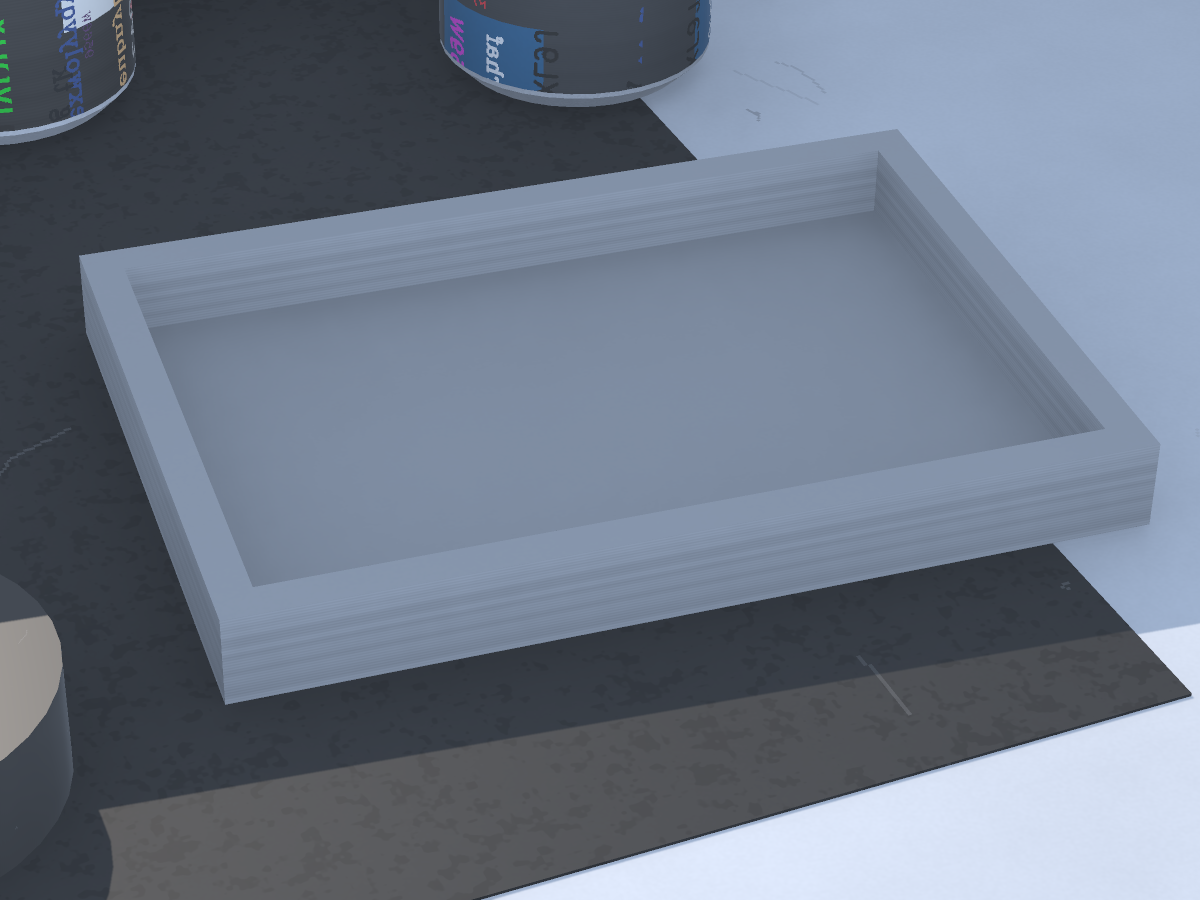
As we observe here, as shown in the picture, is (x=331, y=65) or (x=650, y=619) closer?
(x=650, y=619)

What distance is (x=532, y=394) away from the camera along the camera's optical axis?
1.725 ft

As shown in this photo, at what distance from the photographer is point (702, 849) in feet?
1.445

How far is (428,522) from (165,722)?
58 millimetres

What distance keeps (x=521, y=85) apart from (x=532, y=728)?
7.22 inches

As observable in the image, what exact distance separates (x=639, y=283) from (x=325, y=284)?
2.14 inches

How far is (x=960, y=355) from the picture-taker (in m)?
0.537

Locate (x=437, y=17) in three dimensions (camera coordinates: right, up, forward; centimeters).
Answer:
(-3.3, 8.7, 64.3)

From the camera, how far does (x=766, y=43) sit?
25.06 inches

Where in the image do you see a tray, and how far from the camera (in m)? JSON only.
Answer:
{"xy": [594, 408], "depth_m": 0.523}

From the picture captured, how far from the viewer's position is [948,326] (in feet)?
1.787

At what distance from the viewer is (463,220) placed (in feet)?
1.802

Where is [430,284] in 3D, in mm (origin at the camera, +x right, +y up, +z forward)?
(-29, 29, 553)

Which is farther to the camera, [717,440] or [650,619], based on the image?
[717,440]

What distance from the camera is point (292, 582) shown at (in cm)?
46.3

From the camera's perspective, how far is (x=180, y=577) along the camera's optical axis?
1.593 feet

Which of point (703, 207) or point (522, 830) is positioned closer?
point (522, 830)

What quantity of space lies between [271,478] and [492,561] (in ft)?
0.176
